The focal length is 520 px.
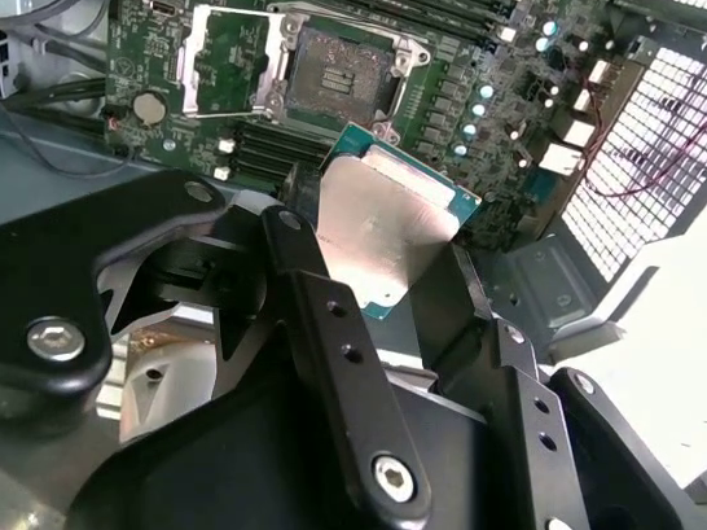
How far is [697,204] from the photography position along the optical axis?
21.9 centimetres

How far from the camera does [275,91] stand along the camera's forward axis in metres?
0.323

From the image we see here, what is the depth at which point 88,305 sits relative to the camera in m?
0.068

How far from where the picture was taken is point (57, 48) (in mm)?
325

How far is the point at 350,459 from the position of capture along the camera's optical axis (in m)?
0.061

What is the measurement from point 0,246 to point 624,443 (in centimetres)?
10.9

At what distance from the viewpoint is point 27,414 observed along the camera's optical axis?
5.8 centimetres

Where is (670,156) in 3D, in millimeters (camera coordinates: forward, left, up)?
(254, -155, 53)

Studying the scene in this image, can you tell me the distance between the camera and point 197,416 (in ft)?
0.215

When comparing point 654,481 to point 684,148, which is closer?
point 654,481

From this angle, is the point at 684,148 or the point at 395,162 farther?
the point at 684,148

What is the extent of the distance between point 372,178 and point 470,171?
0.240m

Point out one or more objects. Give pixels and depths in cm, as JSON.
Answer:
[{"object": "cpu", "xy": [391, 222], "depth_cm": 14.7}]

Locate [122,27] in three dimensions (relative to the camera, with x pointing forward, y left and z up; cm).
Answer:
(30.5, 14.1, 14.4)

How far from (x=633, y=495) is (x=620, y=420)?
0.017 m

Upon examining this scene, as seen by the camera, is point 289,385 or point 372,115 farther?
point 372,115

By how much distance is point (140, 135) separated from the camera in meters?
0.343

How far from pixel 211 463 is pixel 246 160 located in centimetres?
31.1
